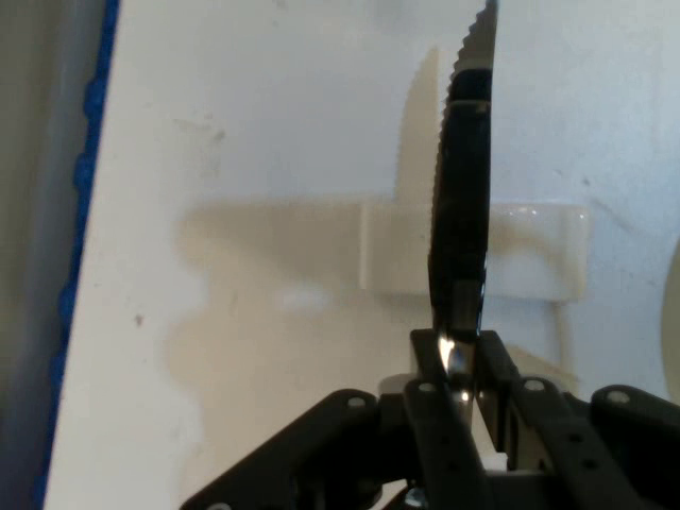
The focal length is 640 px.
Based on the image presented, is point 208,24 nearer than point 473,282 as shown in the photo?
No

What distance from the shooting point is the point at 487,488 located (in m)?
0.10

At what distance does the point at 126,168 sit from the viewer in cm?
23.9

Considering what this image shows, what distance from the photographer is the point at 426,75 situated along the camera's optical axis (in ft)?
0.72

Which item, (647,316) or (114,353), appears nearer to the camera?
(647,316)

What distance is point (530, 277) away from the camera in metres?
0.21

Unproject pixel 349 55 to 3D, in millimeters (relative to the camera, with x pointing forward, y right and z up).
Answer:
(224, 3, 69)

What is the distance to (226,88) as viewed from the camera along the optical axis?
0.23 metres

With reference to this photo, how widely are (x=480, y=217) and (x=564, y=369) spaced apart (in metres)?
0.09

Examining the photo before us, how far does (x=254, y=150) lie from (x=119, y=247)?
0.208 feet

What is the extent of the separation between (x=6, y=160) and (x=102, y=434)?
1.008 ft

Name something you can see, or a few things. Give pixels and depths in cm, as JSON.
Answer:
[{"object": "serrated blade", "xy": [463, 180], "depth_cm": 16.0}]

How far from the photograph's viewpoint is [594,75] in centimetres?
21.4

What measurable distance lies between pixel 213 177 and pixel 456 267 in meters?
0.11

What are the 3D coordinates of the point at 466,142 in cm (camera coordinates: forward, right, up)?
(15.8, 3.1, 2.7)

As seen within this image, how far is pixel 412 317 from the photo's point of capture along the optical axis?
23.0 centimetres

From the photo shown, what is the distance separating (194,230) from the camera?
23.8 centimetres
